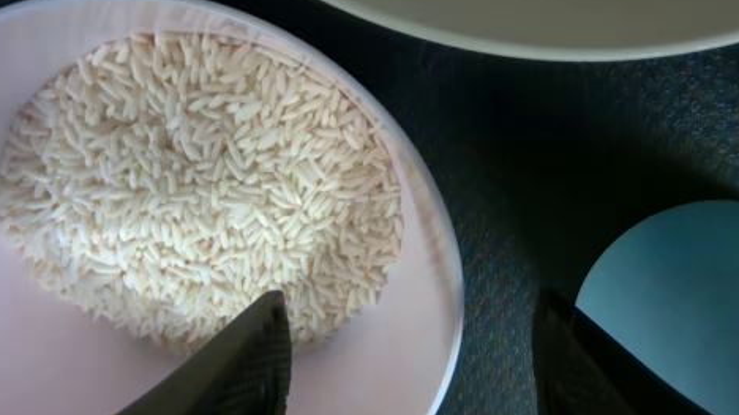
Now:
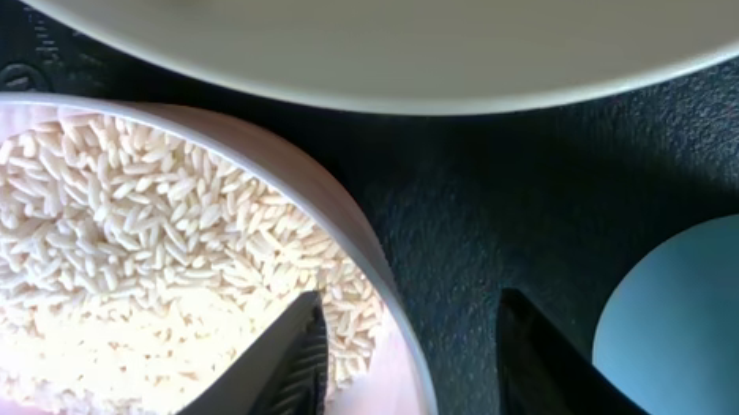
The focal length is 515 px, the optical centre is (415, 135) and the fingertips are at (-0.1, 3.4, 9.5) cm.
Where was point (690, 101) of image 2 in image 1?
[686, 98]
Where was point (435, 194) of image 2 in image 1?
[459, 151]
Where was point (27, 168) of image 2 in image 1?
[116, 72]
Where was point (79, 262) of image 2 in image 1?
[147, 164]
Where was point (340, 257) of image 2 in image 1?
[371, 194]
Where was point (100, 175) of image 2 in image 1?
[180, 88]
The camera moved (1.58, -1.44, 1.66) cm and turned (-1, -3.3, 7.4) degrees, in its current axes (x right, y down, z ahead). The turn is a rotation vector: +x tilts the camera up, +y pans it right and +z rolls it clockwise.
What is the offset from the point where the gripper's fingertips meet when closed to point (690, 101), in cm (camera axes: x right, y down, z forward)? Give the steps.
Same point in image 1: (686, 98)
Lens distortion: small
With the camera's turn undone = (686, 98) rotated by (1, 3.3, -7.4) degrees = (718, 50)
Shift in y = 50 - 101 = -51 px
Pixels from centre = 50 - 135 = -85 px
Depth = (focal length × move down - pixels from centre × move ahead) / shift = (515 × (-1.44) - (-85) × 1.66) / (-51) = (-741.6 - (-141.1)) / (-51) = -600.5 / (-51) = 11.8 cm
Right of the camera = (x - centre x) × depth / focal length = (690 - 415) × 11.8 / 515 = 6.3 cm
Down from the camera = (y - centre y) × depth / focal length = (101 - 135) × 11.8 / 515 = -0.8 cm
Offset = (right, down, depth) - fingertips = (6.3, -0.8, 11.8) - (-0.1, 3.4, 9.5) = (6.4, -4.2, 2.3) cm
Would the fingertips close on that exact spot? no
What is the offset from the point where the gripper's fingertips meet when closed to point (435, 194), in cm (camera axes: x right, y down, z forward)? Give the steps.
Same point in image 1: (459, 151)
Lens distortion: small
With the camera's turn undone = (459, 151) rotated by (1, 3.3, -7.4) degrees = (490, 134)
Shift in y = 134 - 194 = -60 px
Pixels from centre = 134 - 135 = -1 px
Depth = (focal length × move down - pixels from centre × move ahead) / shift = (515 × (-1.44) - (-1) × 1.66) / (-60) = (-741.6 - (-1.66)) / (-60) = -739.94 / (-60) = 12.3 cm
Right of the camera = (x - centre x) × depth / focal length = (435 - 415) × 12.3 / 515 = 0.5 cm
Down from the camera = (y - centre y) × depth / focal length = (194 - 135) × 12.3 / 515 = 1.4 cm
Offset = (right, down, depth) - fingertips = (0.5, 1.4, 12.3) - (-0.1, 3.4, 9.5) = (0.6, -2.0, 2.8) cm
Would the fingertips close on that exact spot? no
